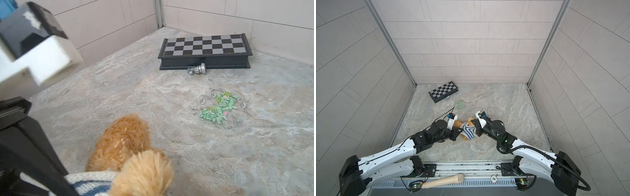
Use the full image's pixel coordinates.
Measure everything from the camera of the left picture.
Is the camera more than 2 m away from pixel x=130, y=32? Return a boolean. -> False
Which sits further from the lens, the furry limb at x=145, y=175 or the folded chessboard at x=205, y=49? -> The folded chessboard.
